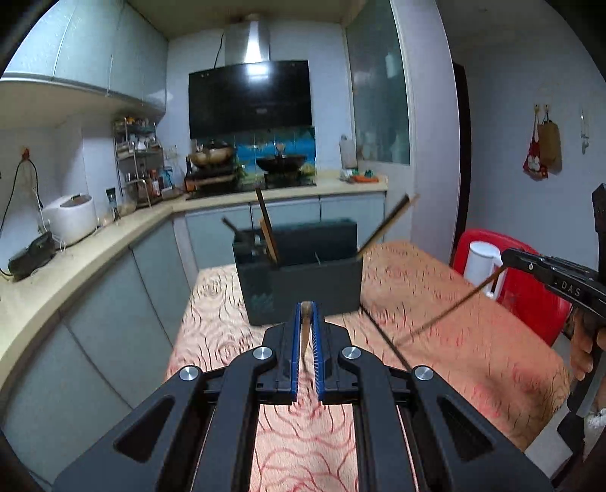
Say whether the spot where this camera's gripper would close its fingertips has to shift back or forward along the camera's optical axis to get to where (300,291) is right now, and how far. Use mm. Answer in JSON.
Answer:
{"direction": "forward", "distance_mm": 255}

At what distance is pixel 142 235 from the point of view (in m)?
0.803

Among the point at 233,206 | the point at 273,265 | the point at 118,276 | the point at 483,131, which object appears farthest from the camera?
the point at 483,131

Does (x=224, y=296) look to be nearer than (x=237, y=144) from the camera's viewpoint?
Yes

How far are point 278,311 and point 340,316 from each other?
0.115 metres

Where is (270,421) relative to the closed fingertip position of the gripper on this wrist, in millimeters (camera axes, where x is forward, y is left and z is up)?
(100, 39, -176)

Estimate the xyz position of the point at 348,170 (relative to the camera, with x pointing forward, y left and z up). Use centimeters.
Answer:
(158.3, -32.9, 57.9)

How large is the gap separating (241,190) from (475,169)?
7.215ft

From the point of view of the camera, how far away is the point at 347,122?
5.085 ft

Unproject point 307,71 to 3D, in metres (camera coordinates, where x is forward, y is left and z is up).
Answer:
(1.257, -0.035, 1.235)

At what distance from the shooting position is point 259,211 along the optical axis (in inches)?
46.42

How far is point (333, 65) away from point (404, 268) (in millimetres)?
1659

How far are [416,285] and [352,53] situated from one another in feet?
5.609

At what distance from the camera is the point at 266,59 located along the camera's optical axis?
120.6 centimetres

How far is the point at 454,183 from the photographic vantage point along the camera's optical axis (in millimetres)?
968

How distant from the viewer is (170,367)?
30.4 centimetres

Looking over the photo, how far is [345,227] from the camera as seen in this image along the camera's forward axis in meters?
0.398

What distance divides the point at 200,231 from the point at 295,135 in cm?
95.9

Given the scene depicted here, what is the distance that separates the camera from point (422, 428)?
0.137ft

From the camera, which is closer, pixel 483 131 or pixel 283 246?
pixel 283 246

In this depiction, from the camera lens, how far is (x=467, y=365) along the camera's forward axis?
0.862ft

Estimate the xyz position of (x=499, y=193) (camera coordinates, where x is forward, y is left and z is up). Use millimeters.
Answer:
(1534, -1810, 532)

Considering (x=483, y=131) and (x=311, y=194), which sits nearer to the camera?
(x=311, y=194)

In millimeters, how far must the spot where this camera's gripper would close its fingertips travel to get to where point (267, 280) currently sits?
244

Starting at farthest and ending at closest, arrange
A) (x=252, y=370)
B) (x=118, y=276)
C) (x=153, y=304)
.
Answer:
1. (x=153, y=304)
2. (x=118, y=276)
3. (x=252, y=370)

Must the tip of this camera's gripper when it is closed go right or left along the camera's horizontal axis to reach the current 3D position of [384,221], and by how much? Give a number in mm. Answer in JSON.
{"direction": "right", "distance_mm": 129}

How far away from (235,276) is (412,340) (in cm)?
43.7
